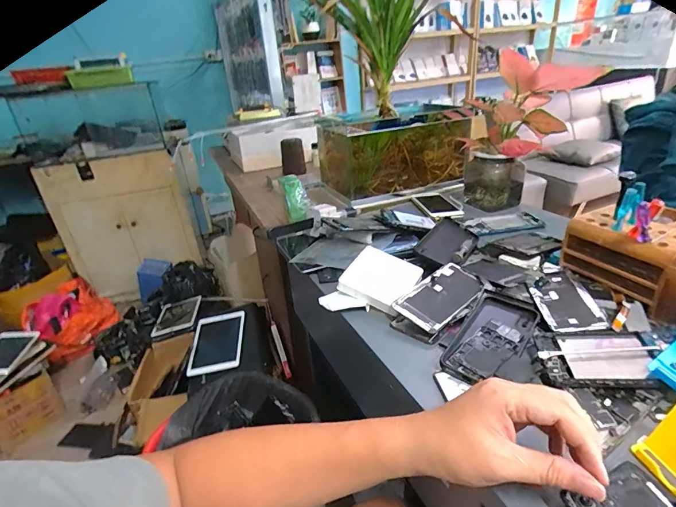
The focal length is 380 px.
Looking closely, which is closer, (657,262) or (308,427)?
(308,427)

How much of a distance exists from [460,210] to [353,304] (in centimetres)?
40.2

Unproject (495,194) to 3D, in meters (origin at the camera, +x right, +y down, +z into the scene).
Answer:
(0.355, -0.134, 0.864)

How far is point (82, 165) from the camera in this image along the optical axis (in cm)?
184.7

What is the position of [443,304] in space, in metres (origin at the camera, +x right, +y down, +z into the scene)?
(0.149, 0.072, 0.539)

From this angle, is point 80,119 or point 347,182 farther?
point 80,119

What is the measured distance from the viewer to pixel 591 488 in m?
0.281

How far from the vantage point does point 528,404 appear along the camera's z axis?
1.005 feet

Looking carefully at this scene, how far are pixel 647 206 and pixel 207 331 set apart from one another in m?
1.264

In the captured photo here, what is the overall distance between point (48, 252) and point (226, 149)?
152.1cm

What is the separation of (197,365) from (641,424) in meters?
1.156

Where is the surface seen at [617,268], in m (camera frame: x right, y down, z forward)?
(0.373, 0.020, 0.511)

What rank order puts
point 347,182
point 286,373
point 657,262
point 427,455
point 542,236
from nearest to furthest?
1. point 427,455
2. point 657,262
3. point 542,236
4. point 347,182
5. point 286,373

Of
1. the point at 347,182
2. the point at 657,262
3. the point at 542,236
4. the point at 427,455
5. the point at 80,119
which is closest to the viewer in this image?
the point at 427,455

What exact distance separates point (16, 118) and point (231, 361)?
6.251 ft

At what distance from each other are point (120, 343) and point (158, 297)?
25.4 centimetres

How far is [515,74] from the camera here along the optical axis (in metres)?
0.779

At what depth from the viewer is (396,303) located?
1.769ft

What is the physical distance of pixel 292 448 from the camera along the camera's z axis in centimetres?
36.1

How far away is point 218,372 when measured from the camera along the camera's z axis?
118.7 centimetres

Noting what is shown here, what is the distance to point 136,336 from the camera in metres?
1.549

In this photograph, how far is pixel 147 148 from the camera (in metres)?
1.906

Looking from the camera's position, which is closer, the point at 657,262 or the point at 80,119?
the point at 657,262
